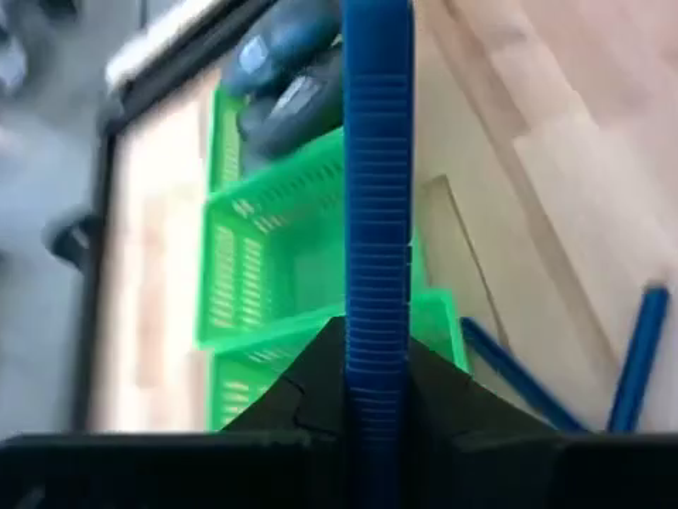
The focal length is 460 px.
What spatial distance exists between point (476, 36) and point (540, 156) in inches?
4.57

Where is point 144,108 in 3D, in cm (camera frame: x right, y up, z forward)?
(-23.5, 17.7, 54.3)

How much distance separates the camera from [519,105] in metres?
0.29

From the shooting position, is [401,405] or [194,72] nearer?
[401,405]

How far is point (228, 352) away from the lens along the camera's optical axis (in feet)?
0.89

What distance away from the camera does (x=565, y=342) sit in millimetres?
229

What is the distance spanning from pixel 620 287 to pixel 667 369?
41 millimetres

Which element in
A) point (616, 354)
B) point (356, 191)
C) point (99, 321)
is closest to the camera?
point (356, 191)

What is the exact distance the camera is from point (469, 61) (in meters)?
0.33

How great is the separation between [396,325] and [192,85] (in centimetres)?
53.2

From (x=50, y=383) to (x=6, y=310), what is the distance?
827 mm

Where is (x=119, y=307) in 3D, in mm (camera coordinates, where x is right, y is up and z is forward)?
(-219, -53, 445)

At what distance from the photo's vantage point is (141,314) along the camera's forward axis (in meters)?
0.42

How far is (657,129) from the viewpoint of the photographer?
243 mm

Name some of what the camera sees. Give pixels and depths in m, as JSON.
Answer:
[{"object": "thin blue ribbed razor-like stick", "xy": [376, 168], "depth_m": 0.065}]

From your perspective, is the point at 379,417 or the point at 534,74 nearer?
the point at 379,417

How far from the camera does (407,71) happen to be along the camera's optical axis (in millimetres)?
61

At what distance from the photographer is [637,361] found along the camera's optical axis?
0.663 ft
